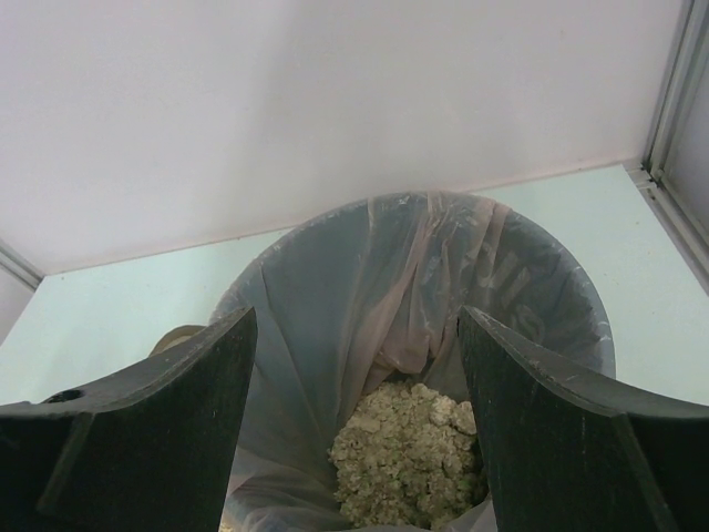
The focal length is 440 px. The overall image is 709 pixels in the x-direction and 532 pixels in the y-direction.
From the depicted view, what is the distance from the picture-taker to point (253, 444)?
0.957 feet

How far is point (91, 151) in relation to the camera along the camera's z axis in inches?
26.38

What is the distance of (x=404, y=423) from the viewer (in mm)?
438

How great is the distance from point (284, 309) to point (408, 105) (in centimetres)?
39.7

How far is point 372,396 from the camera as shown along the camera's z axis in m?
0.455

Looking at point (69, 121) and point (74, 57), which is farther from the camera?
point (69, 121)

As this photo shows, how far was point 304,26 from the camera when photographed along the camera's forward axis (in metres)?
0.535

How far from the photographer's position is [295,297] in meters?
0.344

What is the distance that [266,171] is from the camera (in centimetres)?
69.4

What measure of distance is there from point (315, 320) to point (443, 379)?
0.164 m

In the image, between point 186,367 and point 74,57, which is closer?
point 186,367

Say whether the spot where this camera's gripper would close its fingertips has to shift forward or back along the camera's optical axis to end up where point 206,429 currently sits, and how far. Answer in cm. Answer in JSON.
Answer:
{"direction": "back", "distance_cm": 4.8}

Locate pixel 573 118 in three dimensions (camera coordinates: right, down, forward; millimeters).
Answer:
(308, -218, 620)

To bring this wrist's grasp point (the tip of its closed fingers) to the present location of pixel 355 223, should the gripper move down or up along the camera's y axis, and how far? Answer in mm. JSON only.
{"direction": "up", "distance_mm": 52}

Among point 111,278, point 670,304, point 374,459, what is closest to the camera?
point 374,459

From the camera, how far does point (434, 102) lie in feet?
1.988

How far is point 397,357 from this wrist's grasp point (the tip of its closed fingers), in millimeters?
246

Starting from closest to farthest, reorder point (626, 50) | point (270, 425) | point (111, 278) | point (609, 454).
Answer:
point (609, 454), point (270, 425), point (626, 50), point (111, 278)

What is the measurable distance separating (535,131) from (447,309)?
1.386ft

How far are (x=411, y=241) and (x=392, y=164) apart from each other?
395 mm

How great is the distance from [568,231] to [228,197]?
21.11 inches

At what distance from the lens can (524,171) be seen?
2.255 feet

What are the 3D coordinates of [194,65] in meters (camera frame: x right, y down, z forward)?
(-0.220, -0.270, 0.572)

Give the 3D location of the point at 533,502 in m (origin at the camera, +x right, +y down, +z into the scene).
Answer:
(0.035, 0.047, 0.087)

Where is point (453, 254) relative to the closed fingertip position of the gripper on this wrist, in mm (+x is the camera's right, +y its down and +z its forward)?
(69, -27, 161)

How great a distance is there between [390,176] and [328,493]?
0.479 m

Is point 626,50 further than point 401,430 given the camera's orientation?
Yes
